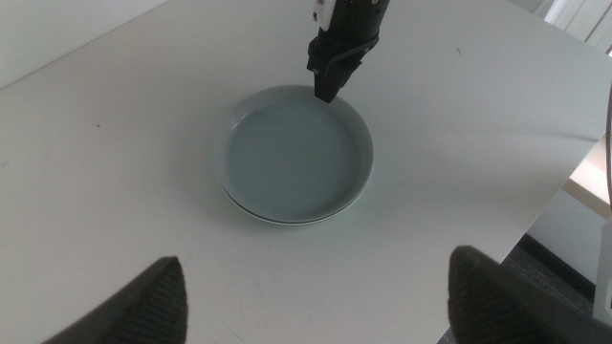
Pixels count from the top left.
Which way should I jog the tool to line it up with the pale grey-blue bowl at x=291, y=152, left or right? left
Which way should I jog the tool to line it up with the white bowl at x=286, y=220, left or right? left
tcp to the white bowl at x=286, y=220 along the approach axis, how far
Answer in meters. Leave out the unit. 0.32
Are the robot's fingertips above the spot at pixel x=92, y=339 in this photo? Yes.
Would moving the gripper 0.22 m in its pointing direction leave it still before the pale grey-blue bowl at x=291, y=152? Yes.
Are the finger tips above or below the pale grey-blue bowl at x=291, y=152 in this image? Below.
